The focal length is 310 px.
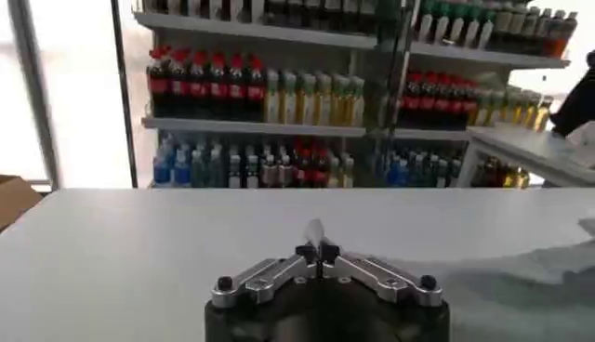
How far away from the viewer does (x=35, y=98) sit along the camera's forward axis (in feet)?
5.23

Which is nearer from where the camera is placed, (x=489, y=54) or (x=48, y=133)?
(x=489, y=54)

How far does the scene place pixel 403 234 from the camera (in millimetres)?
428

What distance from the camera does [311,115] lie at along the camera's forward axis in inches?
50.33

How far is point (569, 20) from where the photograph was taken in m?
1.37

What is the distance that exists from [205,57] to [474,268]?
1.19 metres

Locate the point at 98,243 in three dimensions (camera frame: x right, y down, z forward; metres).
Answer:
(-0.230, 0.078, 0.349)

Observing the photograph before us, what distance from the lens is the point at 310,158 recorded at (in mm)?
1338

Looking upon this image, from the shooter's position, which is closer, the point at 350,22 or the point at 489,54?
the point at 350,22

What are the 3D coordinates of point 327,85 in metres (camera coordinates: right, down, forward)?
(0.119, -0.363, 1.253)

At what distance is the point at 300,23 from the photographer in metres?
1.20

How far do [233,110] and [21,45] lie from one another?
3.931 ft

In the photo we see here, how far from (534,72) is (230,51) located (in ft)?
5.19

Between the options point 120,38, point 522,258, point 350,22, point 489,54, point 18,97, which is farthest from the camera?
point 18,97

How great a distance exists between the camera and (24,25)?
1477mm

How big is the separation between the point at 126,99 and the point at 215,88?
0.30 metres

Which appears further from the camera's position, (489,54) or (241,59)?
(489,54)

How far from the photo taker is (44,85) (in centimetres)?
160.2

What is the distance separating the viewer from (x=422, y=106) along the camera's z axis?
1.36m

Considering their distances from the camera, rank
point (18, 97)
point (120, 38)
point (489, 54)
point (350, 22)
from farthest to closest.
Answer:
1. point (18, 97)
2. point (489, 54)
3. point (350, 22)
4. point (120, 38)

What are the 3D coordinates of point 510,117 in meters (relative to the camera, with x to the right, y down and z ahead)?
(1.021, -0.275, 1.463)

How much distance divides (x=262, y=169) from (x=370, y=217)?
893 mm

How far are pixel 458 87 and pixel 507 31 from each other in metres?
0.30
